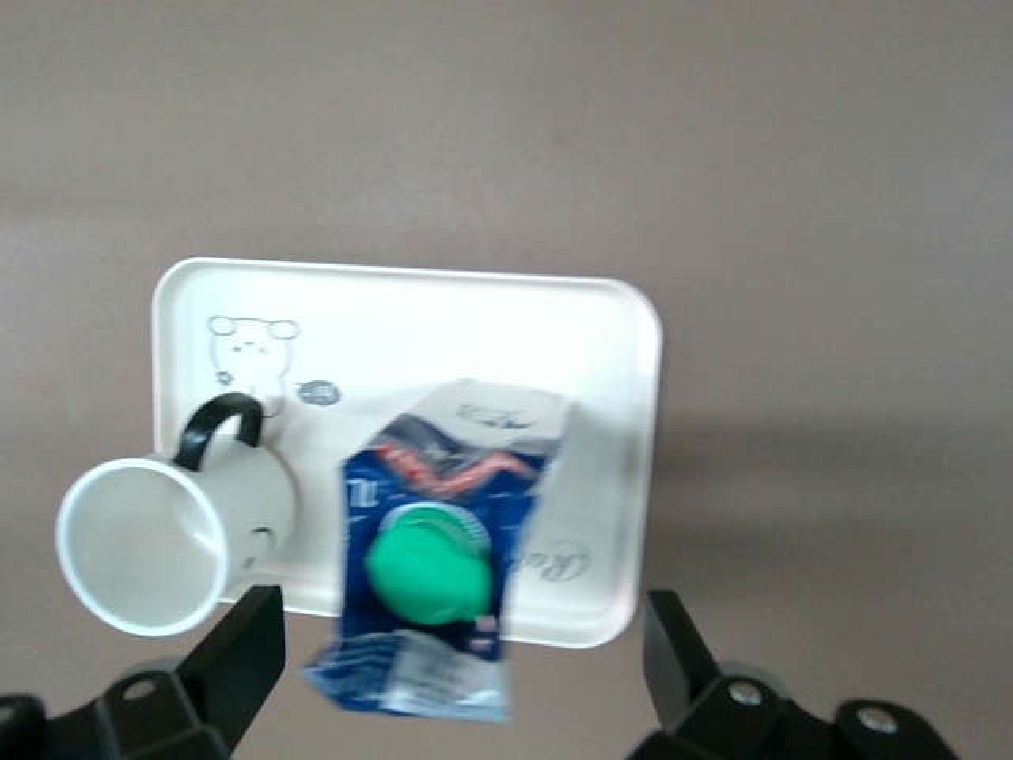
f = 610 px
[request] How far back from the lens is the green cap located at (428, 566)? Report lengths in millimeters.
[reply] 174 mm
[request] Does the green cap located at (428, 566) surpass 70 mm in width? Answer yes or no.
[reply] no
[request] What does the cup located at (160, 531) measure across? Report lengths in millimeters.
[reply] 82 mm
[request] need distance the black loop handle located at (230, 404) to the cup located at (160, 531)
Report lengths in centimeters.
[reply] 10.6 cm
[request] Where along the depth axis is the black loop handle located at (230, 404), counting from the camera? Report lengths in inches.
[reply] 13.3 in
